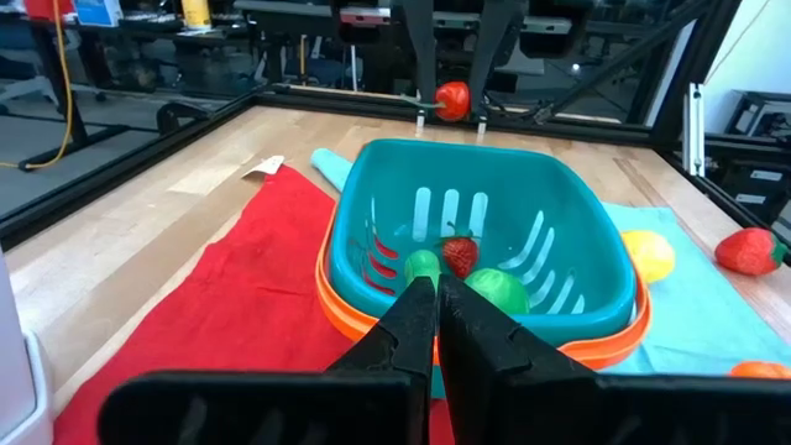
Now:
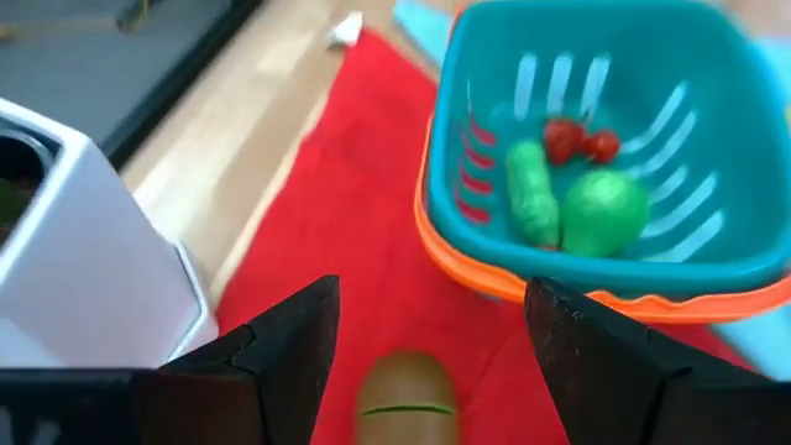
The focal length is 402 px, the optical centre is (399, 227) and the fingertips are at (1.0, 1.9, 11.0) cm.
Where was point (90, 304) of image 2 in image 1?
out of view
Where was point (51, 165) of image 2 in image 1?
out of view
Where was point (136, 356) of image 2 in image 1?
out of view
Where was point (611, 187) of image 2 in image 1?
[494, 278]
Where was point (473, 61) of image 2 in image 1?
[376, 185]
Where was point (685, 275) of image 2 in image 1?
[555, 321]
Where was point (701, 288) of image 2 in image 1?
[571, 335]
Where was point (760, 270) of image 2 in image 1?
[611, 318]
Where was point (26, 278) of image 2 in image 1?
out of view
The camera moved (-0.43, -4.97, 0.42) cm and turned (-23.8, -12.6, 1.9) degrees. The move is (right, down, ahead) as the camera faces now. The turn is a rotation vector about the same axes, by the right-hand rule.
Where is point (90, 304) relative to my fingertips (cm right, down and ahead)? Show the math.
Same point in image 1: out of view, so can't triangulate
Depth by eye ≈ 17.1 cm
Right of the camera ≈ -13.3 cm
Down from the camera ≈ 3.4 cm
Offset = (right, down, depth) - fingertips = (-13.3, 3.4, 17.1) - (1.0, 1.9, 11.0) = (-14.3, 1.5, 6.1) cm
Between the fingers? no
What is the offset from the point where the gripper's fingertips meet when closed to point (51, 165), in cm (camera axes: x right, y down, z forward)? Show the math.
Same point in image 1: out of view, so can't triangulate
Depth by eye ≈ 16.0 cm
Right of the camera ≈ -14.1 cm
Down from the camera ≈ -2.5 cm
Offset = (right, down, depth) - fingertips = (-14.1, -2.5, 16.0) - (1.0, 1.9, 11.0) = (-15.1, -4.4, 5.0) cm
Between the fingers? no
